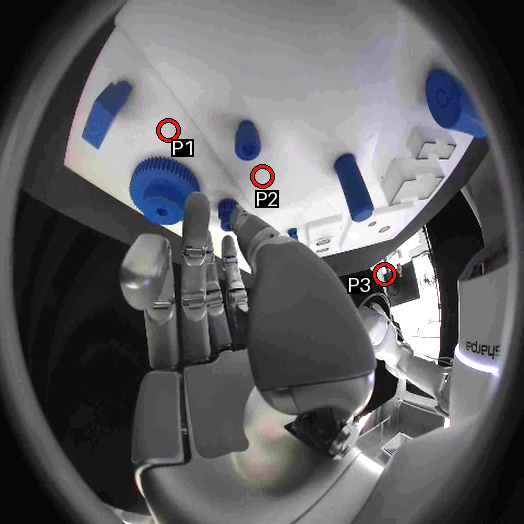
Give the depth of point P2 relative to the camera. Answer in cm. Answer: 10.2
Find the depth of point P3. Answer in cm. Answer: 135.3
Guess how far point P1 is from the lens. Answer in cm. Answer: 6.6
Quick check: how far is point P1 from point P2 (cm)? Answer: 6.9
